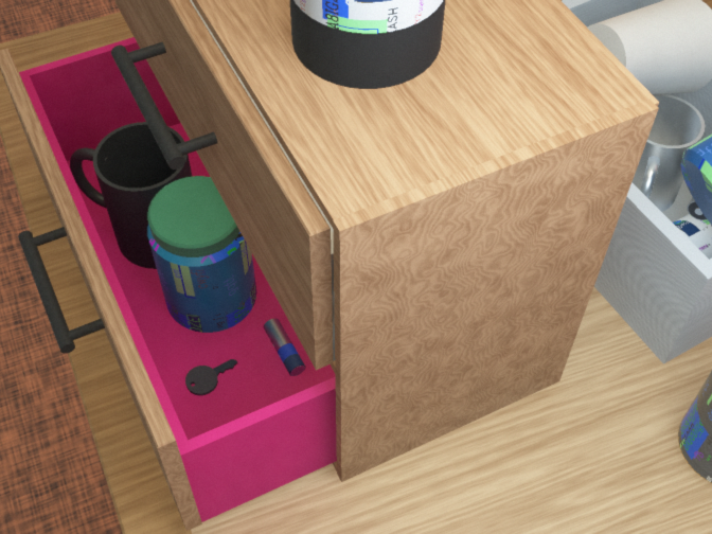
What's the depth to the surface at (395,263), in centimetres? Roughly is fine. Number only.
53
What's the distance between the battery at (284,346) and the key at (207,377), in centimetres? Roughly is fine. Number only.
7
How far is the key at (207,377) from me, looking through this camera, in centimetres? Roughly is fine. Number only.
76
